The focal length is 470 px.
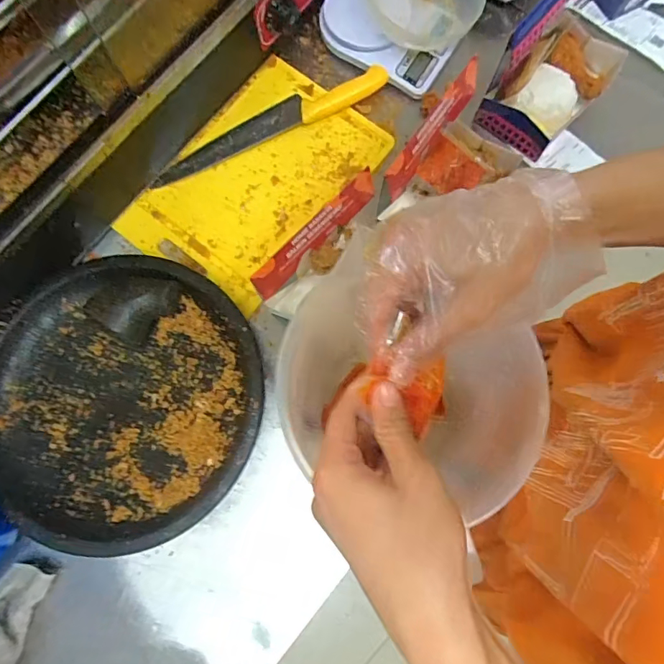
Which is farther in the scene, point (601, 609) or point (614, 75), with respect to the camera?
point (614, 75)

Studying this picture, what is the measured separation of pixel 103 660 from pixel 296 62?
0.827m

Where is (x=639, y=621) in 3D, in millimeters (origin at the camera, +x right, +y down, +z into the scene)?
(141, 133, 214)

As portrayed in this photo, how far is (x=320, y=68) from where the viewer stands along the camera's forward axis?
70.0 centimetres

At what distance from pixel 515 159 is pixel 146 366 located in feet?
1.842

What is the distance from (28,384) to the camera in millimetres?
588

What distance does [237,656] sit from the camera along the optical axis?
53.3cm

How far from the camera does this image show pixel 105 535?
53.7 cm

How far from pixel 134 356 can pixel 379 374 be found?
0.423 m

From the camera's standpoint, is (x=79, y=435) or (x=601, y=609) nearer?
(x=601, y=609)

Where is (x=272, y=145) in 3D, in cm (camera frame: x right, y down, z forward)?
(-8.3, -26.1, 65.3)

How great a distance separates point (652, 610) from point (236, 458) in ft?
1.376

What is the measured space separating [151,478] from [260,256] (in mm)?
309

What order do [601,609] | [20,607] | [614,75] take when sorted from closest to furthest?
[601,609] → [20,607] → [614,75]

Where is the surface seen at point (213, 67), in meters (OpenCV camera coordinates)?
(-0.168, -0.375, 0.661)

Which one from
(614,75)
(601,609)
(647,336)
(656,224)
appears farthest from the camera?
(614,75)

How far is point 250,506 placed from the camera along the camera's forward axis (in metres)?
0.576

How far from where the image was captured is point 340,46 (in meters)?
0.676

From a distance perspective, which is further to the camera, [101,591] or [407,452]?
[101,591]

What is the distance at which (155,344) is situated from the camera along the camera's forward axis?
598mm

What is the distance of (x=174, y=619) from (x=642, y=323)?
0.580 meters

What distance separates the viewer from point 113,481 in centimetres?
56.2

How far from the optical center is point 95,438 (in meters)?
0.579
